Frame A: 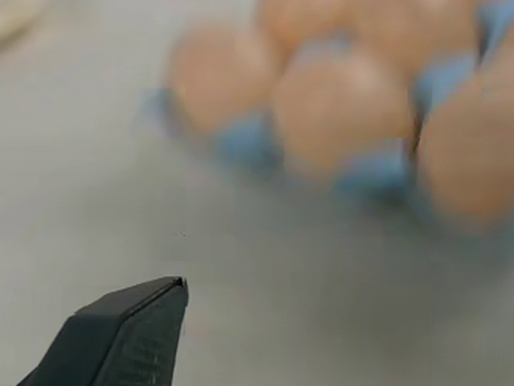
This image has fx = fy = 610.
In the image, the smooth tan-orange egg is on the right.
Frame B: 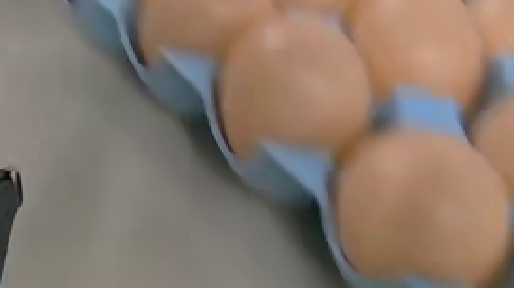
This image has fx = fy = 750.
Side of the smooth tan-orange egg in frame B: right.
